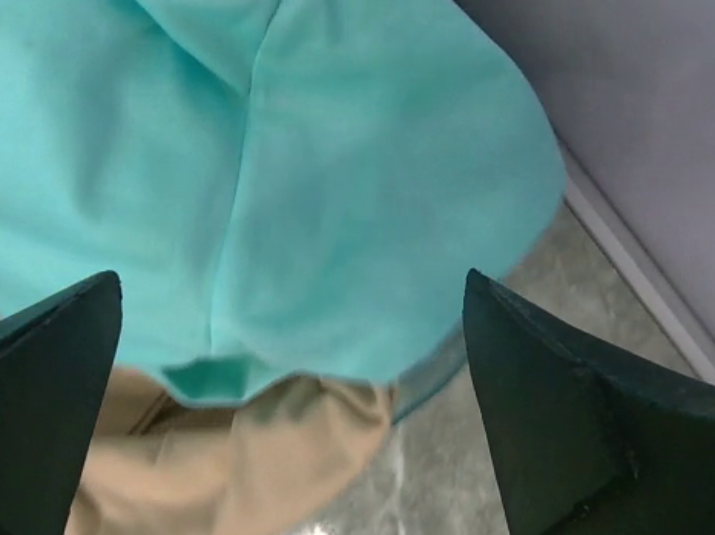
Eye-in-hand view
How far should the hand move laterally to line up with the tan garment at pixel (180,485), in cm? Reply in plain English. Answer: Something like 4.7 cm left.
Compared with the jaws, is the cloth at pixel (194,86) on the left or the right? Reply in plain English. Answer: From what I can see, left.
Along the gripper's pointing direction, how far is the fingertip plane from the cloth at pixel (194,86), in cm? Reply in plain English. Answer: 7.2 cm or so.
Depth to the tan garment, please. I need it in cm. Reply in plain English. Answer: The tan garment sits about 24.3 cm away.
